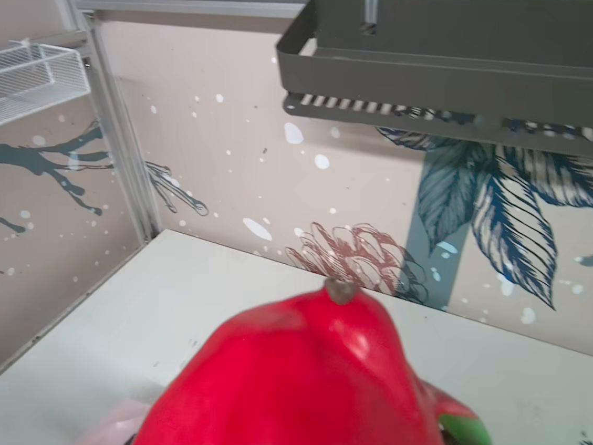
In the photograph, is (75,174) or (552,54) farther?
(75,174)

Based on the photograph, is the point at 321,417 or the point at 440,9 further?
the point at 440,9

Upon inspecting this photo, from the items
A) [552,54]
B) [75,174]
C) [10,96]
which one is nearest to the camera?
[552,54]

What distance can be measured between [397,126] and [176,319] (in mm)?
450

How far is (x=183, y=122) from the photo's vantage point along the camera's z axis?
64.4 cm

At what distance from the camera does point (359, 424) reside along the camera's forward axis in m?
0.065

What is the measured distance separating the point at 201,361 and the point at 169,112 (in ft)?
2.107

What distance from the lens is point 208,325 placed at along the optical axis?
0.572 metres

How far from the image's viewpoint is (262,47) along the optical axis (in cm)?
52.7

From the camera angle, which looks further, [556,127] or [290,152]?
[290,152]

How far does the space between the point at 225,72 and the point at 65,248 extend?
0.417 m

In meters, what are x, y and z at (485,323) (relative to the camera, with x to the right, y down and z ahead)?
(0.308, 0.156, 0.574)

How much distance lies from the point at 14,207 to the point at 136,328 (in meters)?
0.260

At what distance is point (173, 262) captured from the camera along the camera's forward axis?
2.280ft

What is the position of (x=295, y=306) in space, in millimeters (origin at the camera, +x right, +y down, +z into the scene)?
(0, 20, 87)

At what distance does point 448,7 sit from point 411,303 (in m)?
0.411

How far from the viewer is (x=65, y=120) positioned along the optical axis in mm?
605

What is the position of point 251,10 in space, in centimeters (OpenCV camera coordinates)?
(-5.6, -24.1, 45.2)

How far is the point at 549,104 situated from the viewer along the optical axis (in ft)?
0.913

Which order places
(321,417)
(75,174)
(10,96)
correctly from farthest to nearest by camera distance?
1. (75,174)
2. (10,96)
3. (321,417)

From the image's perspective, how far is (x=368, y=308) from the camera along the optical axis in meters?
0.086

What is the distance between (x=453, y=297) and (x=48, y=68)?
682mm

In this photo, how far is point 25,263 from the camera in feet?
1.905
